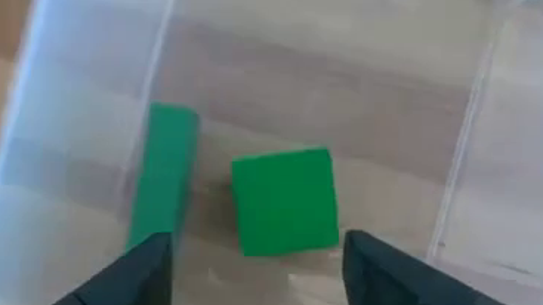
Which of the two gets the larger horizontal pixel coordinate, the long green block @ (164, 182) or the green cube @ (286, 202)?
Options: the green cube | the long green block
the green cube
Putting the green cube @ (286, 202) into the spot the long green block @ (164, 182) currently occupies means moving it which way in the image, right or left?
Options: left | right
left
